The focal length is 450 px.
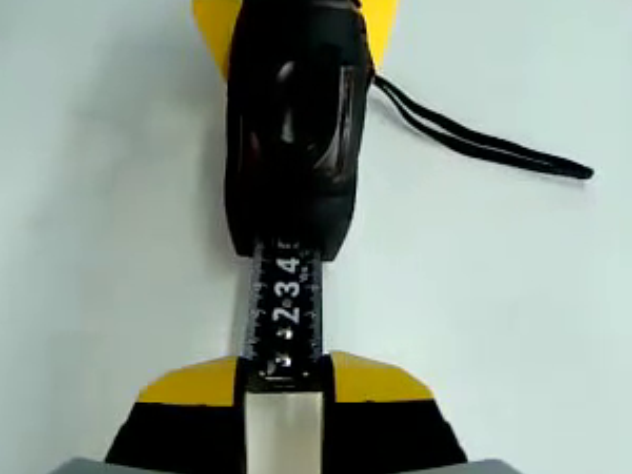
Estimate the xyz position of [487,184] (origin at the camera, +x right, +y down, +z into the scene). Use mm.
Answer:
(83, -23, 204)

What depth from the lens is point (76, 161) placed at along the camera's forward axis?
190 millimetres

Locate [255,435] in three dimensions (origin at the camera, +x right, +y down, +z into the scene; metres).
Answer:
(-0.018, 0.066, 0.135)

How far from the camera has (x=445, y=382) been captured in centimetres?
15.0

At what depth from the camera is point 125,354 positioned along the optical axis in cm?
14.4

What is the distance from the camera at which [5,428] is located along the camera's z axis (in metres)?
0.120

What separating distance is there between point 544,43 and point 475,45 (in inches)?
2.85

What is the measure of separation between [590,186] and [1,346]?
0.286m

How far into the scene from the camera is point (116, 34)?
0.255 meters

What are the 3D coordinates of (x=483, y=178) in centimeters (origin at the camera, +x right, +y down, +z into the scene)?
(8.2, -2.6, 20.6)

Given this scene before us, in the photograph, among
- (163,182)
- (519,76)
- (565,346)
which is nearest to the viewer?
(565,346)

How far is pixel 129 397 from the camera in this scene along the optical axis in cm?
13.6

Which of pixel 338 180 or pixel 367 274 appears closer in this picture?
pixel 338 180

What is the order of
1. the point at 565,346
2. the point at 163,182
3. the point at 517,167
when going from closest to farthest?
1. the point at 565,346
2. the point at 163,182
3. the point at 517,167

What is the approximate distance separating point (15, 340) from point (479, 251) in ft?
0.622

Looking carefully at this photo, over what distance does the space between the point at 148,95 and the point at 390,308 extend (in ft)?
0.549

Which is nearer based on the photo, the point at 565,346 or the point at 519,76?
the point at 565,346

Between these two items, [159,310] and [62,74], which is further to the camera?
[62,74]

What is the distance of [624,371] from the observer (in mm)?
151

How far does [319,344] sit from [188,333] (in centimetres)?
5.2

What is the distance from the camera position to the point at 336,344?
0.510 ft

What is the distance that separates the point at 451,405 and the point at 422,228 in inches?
3.01

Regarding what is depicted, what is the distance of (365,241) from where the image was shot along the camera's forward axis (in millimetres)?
181
